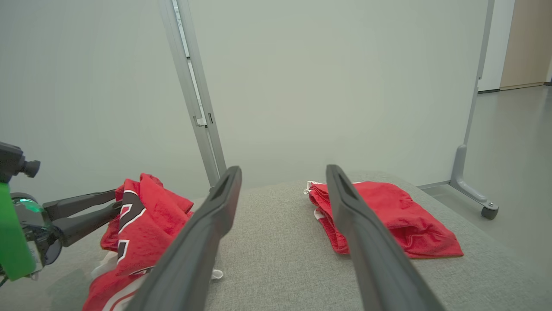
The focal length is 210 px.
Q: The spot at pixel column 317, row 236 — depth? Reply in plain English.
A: By my estimate, the spot at pixel column 317, row 236 is 31.3cm from the camera.
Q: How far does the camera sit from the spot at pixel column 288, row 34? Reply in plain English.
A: The distance from the camera to the spot at pixel column 288, row 34 is 56.7cm.
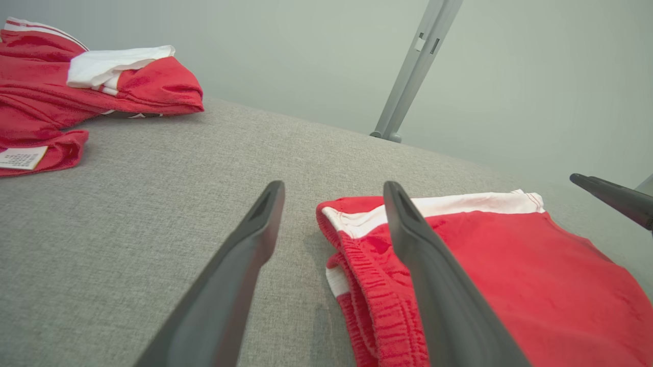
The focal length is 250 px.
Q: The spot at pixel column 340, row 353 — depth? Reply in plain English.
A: By my estimate, the spot at pixel column 340, row 353 is 13.7cm from the camera.
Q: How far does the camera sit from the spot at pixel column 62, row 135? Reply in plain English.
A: The distance from the camera to the spot at pixel column 62, row 135 is 18.5cm.
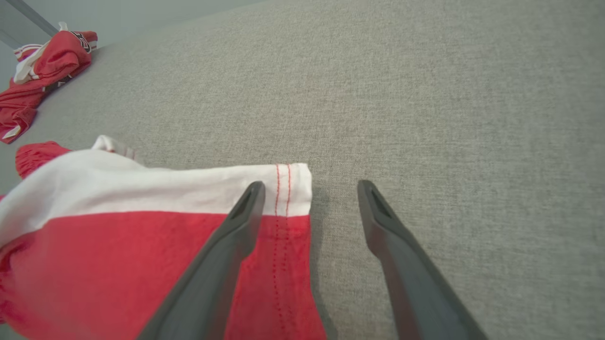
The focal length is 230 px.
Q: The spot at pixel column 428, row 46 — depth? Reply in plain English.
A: By my estimate, the spot at pixel column 428, row 46 is 16.1cm from the camera.
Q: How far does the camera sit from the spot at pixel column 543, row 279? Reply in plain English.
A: The distance from the camera to the spot at pixel column 543, row 279 is 9.2cm.
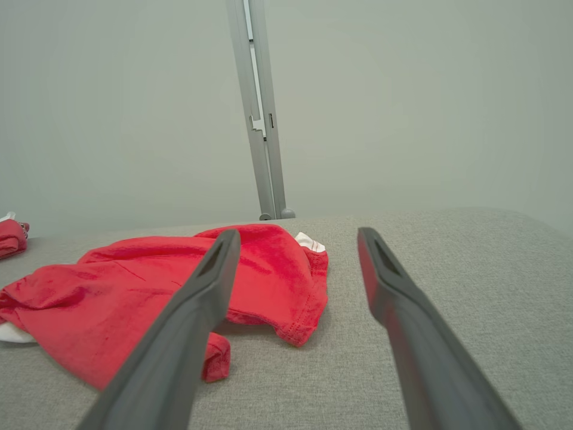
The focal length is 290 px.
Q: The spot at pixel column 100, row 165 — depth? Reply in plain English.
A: By my estimate, the spot at pixel column 100, row 165 is 69.1cm from the camera.
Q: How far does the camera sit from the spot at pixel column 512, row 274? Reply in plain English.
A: The distance from the camera to the spot at pixel column 512, row 274 is 31.0cm.
